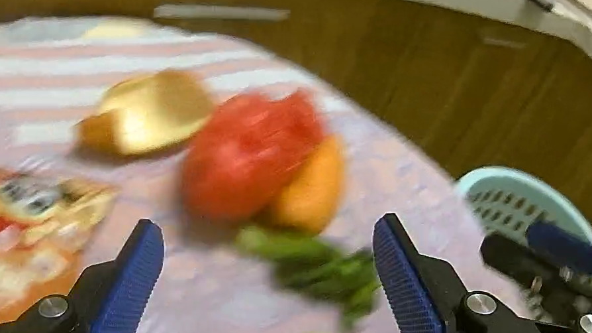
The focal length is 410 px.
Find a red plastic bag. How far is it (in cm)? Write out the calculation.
Location: (253, 142)
Endpoints: (198, 214), (296, 90)
Size in pixels = √((296 - 198)² + (214 - 90)²) = 158 px
Real size ≈ 8.4 cm
Depth = focal length · real size / size in pixels = 410 · 8.4 / 158 = 21.8 cm
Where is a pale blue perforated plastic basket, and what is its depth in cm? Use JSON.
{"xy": [507, 199], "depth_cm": 46.1}
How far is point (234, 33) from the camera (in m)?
0.439
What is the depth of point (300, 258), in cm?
21.0
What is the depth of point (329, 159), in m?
0.249
